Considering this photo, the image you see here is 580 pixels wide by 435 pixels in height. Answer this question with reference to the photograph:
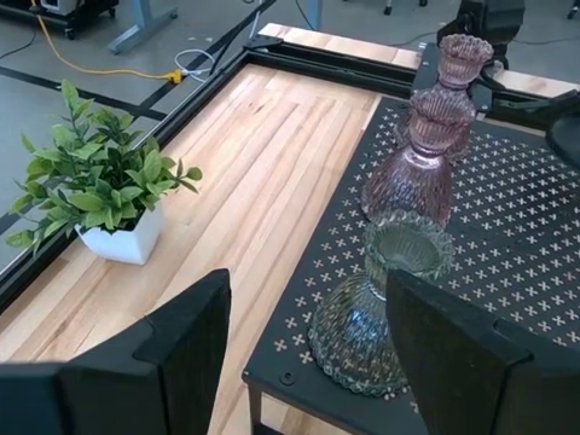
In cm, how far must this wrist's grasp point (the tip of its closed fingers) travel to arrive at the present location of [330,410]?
13.0

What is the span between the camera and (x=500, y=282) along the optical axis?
27.5 centimetres

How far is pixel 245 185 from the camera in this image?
52.1cm

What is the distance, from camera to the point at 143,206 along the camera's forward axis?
0.365 meters

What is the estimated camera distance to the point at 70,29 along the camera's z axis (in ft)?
9.024

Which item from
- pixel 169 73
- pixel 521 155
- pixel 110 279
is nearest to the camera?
pixel 521 155

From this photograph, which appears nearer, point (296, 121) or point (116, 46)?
point (296, 121)

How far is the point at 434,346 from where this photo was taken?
8.1 cm

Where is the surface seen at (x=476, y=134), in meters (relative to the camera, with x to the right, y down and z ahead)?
(0.180, -0.080, 0.384)

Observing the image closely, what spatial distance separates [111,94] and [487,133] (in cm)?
240.7

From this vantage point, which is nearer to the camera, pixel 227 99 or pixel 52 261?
pixel 52 261

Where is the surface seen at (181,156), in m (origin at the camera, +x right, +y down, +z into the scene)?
(-0.155, -0.087, 0.554)

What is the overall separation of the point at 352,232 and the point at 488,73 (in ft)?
2.000

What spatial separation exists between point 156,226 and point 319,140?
286 mm

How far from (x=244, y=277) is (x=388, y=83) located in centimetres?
45.7

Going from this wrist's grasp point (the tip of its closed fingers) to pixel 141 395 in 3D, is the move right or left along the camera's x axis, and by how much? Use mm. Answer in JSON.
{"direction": "left", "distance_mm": 26}

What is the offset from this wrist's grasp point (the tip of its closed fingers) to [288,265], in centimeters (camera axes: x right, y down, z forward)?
(-0.8, 3.3, 32.7)

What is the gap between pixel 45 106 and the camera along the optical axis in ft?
7.205

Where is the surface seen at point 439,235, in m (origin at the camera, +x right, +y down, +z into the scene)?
(0.066, 0.008, 0.176)

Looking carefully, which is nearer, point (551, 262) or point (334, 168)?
point (551, 262)

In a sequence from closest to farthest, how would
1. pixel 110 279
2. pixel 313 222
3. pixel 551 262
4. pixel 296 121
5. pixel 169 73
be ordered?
1. pixel 551 262
2. pixel 110 279
3. pixel 313 222
4. pixel 296 121
5. pixel 169 73

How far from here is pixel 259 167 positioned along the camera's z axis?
0.548 m

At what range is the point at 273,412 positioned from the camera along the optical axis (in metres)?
0.334

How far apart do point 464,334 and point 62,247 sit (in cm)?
46.2

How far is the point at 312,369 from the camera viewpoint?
22.3 centimetres

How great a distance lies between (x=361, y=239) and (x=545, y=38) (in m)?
3.632

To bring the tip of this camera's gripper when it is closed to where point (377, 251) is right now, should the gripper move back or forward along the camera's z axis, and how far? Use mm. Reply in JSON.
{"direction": "forward", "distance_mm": 63}
